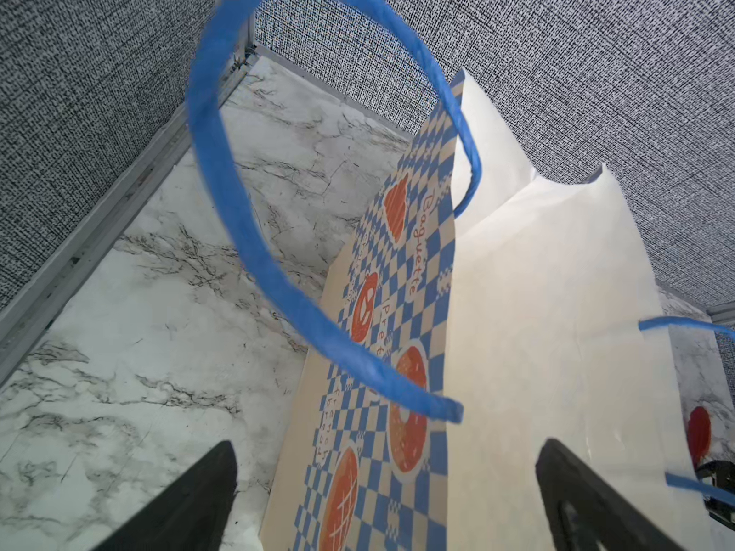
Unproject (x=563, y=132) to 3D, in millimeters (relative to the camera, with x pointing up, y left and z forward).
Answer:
(236, -346, 529)

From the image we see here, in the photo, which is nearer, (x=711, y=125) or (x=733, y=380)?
(x=711, y=125)

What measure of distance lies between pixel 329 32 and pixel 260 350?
18.69 inches

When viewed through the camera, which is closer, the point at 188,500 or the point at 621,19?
the point at 188,500

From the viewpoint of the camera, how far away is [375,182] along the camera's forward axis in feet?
1.599

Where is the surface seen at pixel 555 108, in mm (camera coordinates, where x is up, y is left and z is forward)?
(262, -316, 506)

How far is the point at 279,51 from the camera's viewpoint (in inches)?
21.18

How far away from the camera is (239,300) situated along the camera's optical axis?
353 millimetres

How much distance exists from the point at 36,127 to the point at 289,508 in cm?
38.0

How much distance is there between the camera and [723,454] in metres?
0.554

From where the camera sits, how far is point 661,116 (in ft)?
1.534

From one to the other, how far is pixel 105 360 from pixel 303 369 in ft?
0.592

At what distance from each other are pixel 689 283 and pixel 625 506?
98.2 cm

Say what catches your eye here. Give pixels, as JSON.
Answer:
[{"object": "checkered paper bag", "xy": [527, 334]}]

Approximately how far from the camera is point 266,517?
28.4cm

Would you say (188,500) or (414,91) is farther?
(414,91)

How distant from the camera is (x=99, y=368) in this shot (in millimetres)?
289

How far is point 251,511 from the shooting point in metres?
0.288
